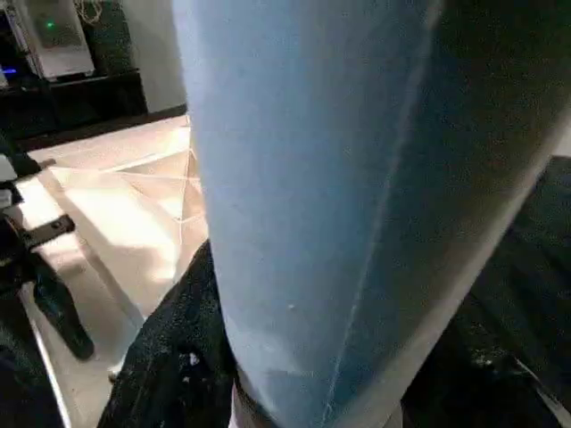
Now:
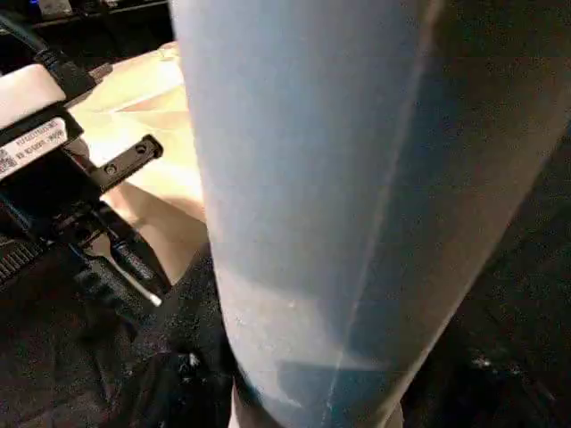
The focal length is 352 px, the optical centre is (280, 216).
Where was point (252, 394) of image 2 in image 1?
on the gripper
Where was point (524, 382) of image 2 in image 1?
on the gripper
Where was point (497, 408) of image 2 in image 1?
on the gripper
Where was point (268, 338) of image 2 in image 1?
moved
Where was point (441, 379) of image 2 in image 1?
on the gripper
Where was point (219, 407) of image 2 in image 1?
on the gripper
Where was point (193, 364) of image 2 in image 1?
on the gripper
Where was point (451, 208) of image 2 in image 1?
on the gripper
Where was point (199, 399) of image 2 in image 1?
on the gripper
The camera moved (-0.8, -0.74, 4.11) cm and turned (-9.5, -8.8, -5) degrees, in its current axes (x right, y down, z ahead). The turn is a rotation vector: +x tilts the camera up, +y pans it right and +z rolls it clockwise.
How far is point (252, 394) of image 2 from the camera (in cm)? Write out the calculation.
In image 1: it moves with the camera, so can't triangulate
Depth ≈ 8.3 cm
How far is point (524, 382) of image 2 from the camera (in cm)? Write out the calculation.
In image 1: it moves with the camera, so can't triangulate
Depth ≈ 6.5 cm
